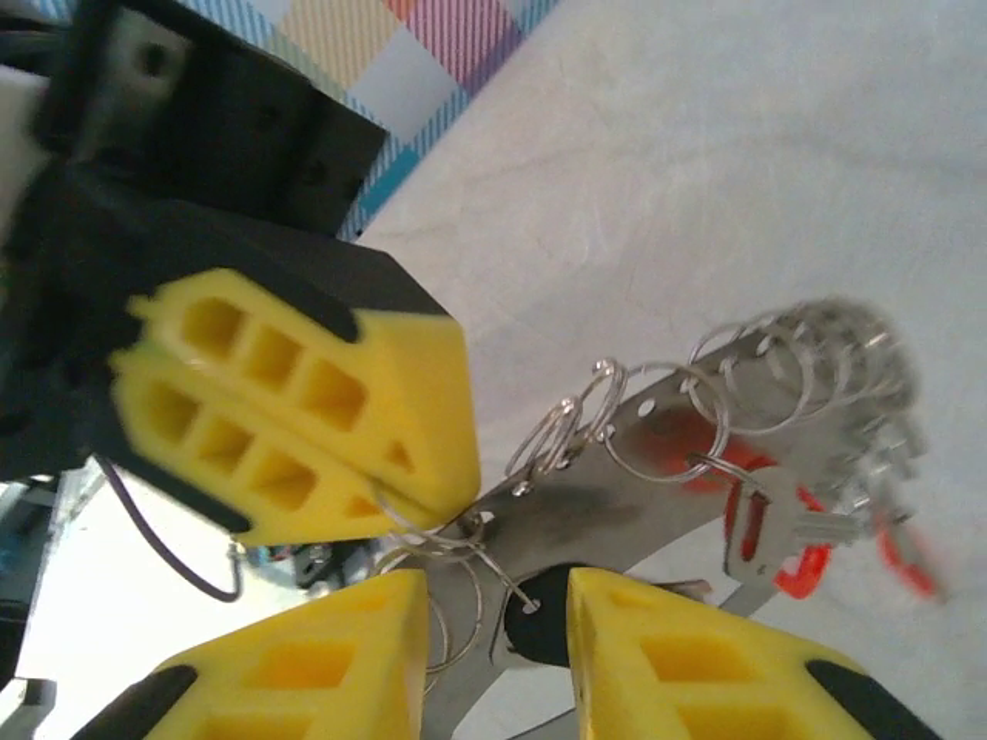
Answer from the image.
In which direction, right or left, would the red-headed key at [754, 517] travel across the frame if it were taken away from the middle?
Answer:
Right
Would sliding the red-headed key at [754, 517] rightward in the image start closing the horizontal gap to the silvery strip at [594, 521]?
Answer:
No
